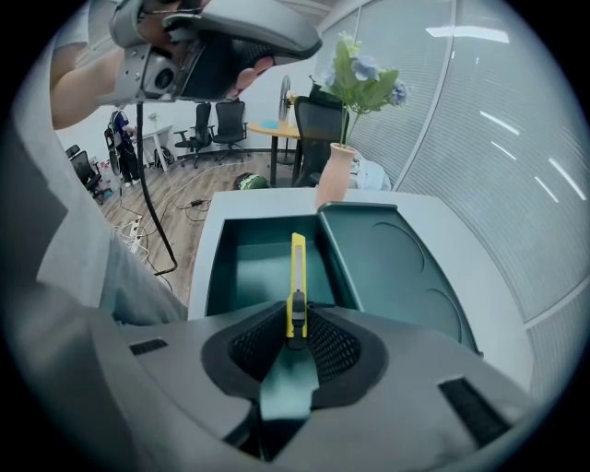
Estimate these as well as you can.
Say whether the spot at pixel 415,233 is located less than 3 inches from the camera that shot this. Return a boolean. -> false
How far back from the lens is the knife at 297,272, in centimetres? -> The depth is 12.9 centimetres.
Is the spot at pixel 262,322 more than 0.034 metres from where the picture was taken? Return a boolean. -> true
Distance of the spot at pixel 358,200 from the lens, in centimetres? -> Close to 34.3 centimetres.
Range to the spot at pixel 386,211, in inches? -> About 7.5 inches.
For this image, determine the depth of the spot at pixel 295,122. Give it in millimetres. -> 1184 millimetres, roughly.
